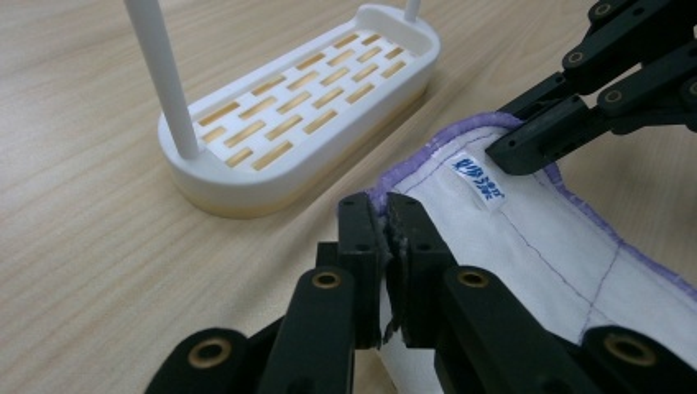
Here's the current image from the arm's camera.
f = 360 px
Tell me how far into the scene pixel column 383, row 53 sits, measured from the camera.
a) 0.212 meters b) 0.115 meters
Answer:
a
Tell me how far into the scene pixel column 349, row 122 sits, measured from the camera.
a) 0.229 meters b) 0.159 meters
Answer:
b
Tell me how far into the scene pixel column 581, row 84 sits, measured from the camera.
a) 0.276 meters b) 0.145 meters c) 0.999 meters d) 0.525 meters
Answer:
b
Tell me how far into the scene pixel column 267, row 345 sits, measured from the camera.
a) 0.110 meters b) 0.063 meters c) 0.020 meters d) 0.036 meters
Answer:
b
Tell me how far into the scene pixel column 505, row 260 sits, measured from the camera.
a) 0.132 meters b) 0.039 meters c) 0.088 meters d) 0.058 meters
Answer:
a
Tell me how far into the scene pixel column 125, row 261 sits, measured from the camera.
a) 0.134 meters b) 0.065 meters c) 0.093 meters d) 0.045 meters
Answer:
a
